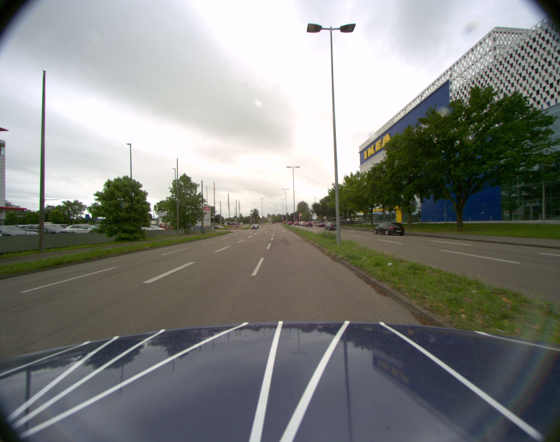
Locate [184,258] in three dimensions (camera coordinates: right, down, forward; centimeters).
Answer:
(-518, 186, 1053)

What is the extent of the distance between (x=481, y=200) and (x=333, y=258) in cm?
4356

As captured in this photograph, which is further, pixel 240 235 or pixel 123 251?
pixel 240 235

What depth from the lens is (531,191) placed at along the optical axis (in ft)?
135

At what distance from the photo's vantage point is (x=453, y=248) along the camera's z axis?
10.8m

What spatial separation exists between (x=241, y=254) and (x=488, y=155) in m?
24.2

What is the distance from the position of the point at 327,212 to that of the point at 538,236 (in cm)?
6029

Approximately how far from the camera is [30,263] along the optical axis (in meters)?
9.51

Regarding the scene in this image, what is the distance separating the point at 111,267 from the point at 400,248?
14.4m

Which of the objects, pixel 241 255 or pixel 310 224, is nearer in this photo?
pixel 241 255

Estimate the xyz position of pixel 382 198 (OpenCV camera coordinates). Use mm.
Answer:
(15590, -3853, 30076)

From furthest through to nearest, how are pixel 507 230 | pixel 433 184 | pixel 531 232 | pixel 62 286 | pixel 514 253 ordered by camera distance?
pixel 433 184
pixel 507 230
pixel 531 232
pixel 514 253
pixel 62 286

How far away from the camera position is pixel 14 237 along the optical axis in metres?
15.6

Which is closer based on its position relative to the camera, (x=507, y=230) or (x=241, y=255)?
(x=241, y=255)

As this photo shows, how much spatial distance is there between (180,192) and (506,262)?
34558 millimetres

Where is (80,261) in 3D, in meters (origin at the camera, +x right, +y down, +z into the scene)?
(-9.81, 1.86, 9.63)

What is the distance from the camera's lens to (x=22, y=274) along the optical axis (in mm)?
7297

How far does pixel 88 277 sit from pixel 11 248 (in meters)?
16.4

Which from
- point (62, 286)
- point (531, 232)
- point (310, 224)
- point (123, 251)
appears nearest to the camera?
point (62, 286)

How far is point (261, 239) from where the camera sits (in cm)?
2036

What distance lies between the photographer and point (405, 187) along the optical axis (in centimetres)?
3033

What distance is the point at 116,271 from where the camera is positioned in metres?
7.86

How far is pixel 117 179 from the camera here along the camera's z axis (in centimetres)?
1983
